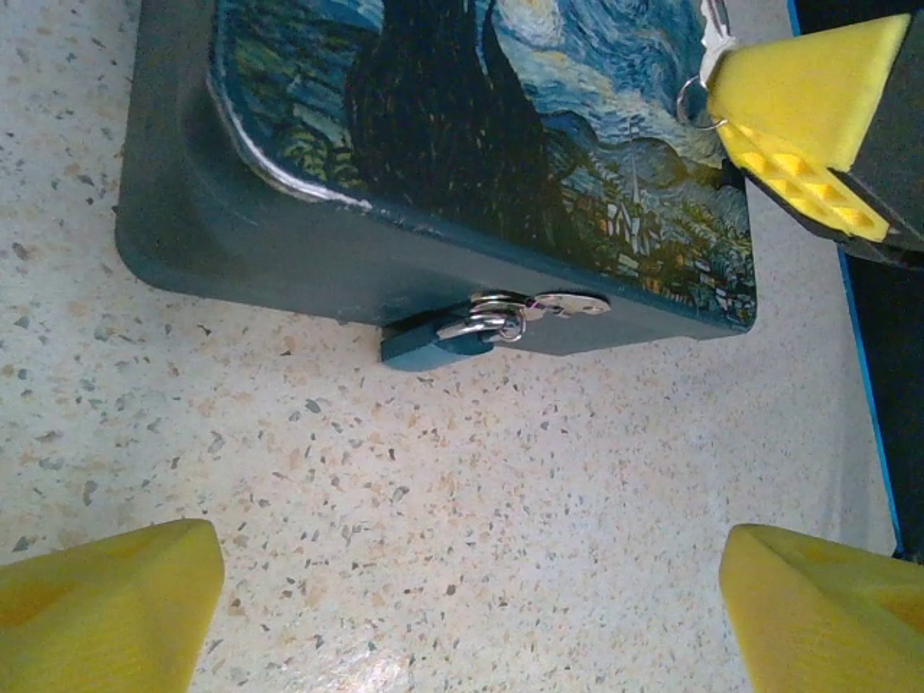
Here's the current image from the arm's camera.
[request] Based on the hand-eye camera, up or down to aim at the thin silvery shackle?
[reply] up
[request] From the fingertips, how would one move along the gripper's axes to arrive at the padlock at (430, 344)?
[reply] 1.1 cm left, 0.3 cm up and 7.0 cm forward
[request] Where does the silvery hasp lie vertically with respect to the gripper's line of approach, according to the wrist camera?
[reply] 2.2 cm up
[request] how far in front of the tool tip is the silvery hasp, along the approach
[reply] approx. 5.6 cm
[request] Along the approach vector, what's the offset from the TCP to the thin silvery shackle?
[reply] approx. 6.5 cm
